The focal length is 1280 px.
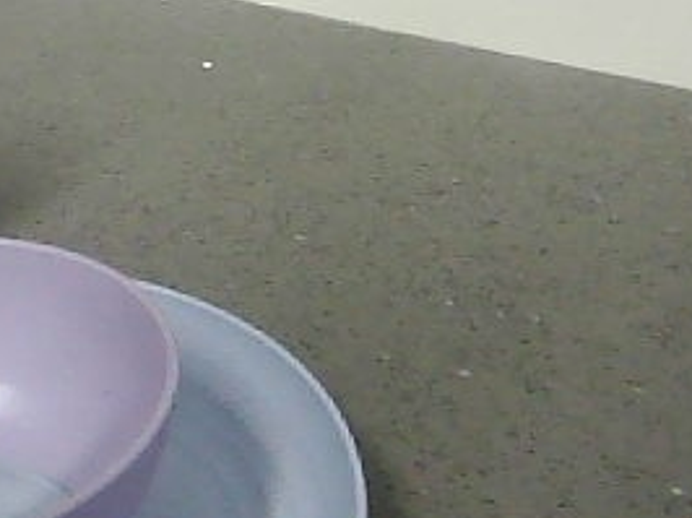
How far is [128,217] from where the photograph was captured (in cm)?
51.0

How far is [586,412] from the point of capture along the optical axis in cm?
41.4

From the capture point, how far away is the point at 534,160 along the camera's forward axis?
0.565m

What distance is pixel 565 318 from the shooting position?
46.0 cm

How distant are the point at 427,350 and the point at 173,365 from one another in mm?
139

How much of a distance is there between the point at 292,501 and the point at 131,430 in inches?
1.91

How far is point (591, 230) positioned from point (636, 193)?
39 mm

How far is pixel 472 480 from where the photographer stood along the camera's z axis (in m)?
0.384

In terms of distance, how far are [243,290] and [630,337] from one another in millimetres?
139

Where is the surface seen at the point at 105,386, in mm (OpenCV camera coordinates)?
(-68, 36, 362)

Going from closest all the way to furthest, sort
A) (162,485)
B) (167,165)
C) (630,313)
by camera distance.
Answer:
(162,485) < (630,313) < (167,165)

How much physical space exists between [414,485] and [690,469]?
0.086 metres

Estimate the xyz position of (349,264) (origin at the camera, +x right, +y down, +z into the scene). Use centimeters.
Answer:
(0.2, 0.2, 48.6)

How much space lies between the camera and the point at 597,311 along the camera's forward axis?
465mm

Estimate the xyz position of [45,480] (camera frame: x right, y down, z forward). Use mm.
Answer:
(-83, 61, 354)

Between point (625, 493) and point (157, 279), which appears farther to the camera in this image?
point (157, 279)

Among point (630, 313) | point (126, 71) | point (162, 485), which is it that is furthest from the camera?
point (126, 71)

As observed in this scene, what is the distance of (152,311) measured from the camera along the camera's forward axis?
0.344 metres

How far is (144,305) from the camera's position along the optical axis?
0.347 meters

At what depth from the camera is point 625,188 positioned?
0.545 metres

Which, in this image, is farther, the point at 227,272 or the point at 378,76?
the point at 378,76

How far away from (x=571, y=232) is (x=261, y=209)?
0.406ft

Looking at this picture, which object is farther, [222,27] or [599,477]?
[222,27]
